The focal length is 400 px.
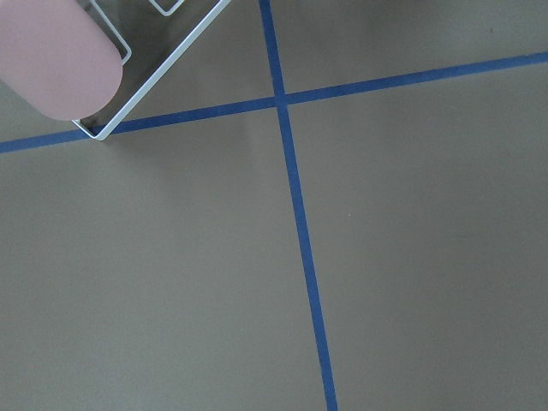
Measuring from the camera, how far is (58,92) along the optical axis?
0.282 m

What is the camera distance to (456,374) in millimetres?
377

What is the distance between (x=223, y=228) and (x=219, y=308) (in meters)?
0.076

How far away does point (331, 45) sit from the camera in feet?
1.220

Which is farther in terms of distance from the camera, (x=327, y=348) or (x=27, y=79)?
(x=327, y=348)

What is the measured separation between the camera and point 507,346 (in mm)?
376

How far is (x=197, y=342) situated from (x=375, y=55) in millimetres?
317

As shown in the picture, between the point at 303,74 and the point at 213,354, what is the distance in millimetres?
276

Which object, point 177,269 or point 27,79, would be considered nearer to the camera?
point 27,79

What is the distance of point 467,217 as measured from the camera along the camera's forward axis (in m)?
0.374

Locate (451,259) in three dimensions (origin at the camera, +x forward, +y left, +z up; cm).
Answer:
(37.5, -16.7, -4.9)

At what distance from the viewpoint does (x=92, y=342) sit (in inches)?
14.75

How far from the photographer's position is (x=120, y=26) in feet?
1.211

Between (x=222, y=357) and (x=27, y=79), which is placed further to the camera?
(x=222, y=357)

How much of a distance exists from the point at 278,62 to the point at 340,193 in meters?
0.135

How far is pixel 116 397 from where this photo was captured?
37.5 cm

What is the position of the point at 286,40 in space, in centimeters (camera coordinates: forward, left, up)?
(37.2, -1.1, 15.6)

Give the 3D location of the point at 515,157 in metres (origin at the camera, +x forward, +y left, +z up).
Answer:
(0.374, -0.226, 0.047)

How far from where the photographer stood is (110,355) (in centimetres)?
37.5

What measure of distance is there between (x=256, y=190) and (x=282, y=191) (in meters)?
0.024

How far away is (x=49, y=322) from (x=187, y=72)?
0.882ft
